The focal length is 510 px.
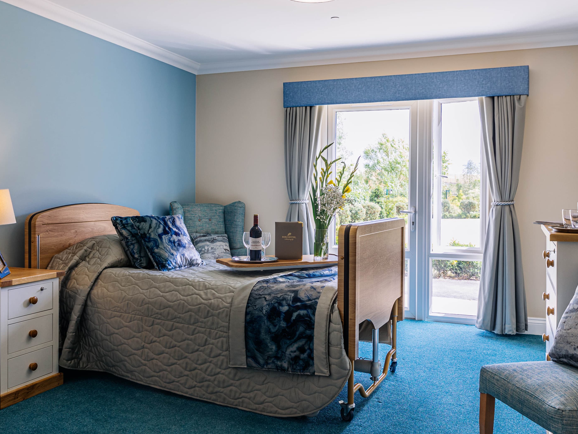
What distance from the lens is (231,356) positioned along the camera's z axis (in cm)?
274

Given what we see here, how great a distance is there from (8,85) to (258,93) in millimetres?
2436

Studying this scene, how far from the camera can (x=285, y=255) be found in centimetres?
324

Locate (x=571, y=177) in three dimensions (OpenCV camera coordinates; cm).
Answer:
(236, -33, 424)

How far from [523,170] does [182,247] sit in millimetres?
2944

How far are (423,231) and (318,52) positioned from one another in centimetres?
197

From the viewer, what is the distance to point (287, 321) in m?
2.62

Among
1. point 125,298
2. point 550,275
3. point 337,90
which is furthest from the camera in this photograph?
point 337,90

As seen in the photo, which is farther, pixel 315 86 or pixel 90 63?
pixel 315 86

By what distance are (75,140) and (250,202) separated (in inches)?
75.0

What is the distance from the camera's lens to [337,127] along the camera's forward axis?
16.6 feet

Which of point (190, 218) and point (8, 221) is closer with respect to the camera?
point (8, 221)

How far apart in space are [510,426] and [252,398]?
135cm

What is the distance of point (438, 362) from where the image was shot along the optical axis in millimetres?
3609

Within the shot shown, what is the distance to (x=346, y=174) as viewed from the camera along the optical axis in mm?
4978

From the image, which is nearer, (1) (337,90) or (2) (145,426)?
(2) (145,426)

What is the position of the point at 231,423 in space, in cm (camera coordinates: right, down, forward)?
(-30, 106, 265)

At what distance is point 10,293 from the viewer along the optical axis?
2827 mm

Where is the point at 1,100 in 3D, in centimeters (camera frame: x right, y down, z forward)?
(-184, -75, 325)

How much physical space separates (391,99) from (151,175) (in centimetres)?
233

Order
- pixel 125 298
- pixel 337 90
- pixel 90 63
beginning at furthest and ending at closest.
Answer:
pixel 337 90, pixel 90 63, pixel 125 298

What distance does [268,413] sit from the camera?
2.70 meters

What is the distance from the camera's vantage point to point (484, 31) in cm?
414
